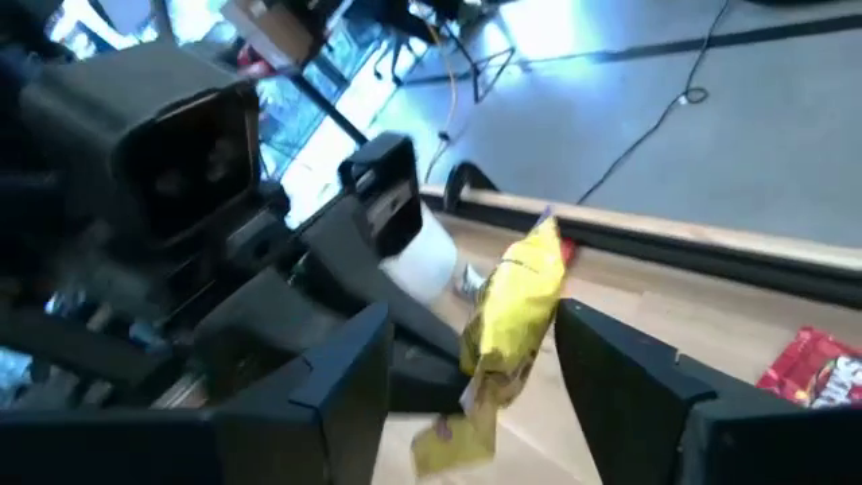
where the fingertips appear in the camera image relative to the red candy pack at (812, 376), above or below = above
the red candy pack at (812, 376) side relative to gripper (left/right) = right
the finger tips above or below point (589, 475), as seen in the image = above
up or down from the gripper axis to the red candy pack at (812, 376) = down
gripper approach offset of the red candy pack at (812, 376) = 5in
